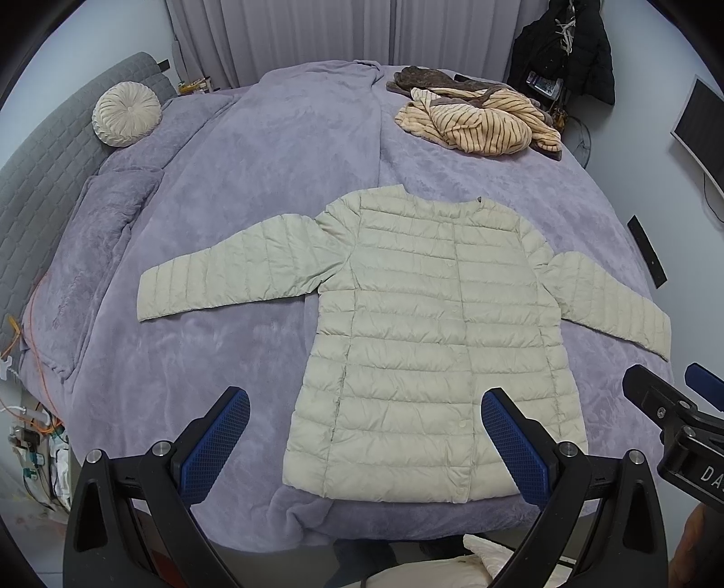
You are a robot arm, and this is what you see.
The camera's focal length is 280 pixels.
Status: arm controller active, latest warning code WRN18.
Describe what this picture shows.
A pale, quilted jacket is spread out on a bed with a purple-grey cover, with a striped bundle of fabric near the far end and two black gripper fingers with blue pads in the foreground.
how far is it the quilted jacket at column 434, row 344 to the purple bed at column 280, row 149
Estimated: 61.8 centimetres.
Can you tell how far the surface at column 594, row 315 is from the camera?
That's 40.1 centimetres.
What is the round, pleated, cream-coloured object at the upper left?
A round cushion
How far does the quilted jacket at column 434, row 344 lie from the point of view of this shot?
37.8 centimetres or so.
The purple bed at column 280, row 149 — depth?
Close to 62.5 centimetres.
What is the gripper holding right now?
Nothing
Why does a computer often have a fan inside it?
The fan moves air to keep the parts from overheating.
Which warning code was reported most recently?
WRN18
